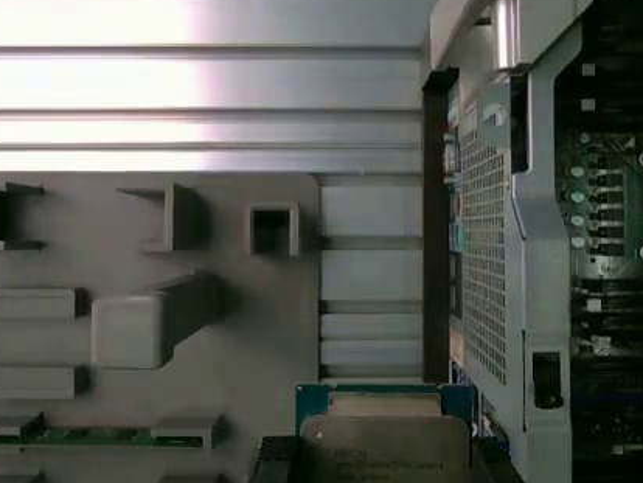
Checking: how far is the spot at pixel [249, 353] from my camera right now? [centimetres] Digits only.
38.2
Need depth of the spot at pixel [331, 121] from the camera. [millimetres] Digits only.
384
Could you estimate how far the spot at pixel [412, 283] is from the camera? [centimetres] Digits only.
38.3
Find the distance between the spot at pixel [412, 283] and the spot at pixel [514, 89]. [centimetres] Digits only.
17.8
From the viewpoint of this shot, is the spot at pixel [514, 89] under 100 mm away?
Nope
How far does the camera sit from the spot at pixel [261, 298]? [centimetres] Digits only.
38.1
